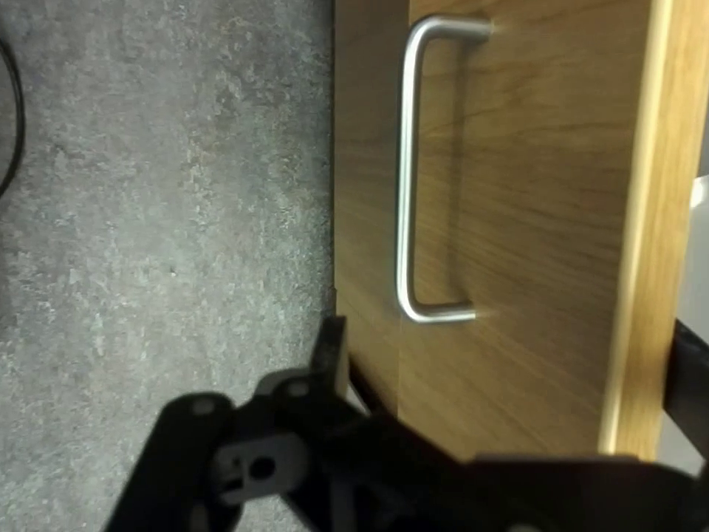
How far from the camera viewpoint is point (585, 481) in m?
0.089

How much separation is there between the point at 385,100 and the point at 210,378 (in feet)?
2.042

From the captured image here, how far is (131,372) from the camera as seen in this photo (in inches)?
37.70

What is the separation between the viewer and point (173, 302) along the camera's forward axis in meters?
0.950

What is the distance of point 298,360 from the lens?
40.49 inches

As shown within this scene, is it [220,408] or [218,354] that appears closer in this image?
[220,408]

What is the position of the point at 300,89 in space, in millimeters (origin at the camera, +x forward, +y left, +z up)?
(925, 91, 299)

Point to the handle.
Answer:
[408,171]

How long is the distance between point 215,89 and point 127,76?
0.129m

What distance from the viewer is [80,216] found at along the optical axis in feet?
2.896

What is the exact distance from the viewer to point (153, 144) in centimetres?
88.7

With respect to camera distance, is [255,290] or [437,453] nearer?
[437,453]

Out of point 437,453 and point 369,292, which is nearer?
point 437,453

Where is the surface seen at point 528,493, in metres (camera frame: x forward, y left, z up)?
(0.087, -0.028, -0.037)

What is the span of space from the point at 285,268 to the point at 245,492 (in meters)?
0.876

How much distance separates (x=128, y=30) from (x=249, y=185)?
0.289 metres

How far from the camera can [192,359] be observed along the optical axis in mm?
979

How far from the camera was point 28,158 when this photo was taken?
84.6cm
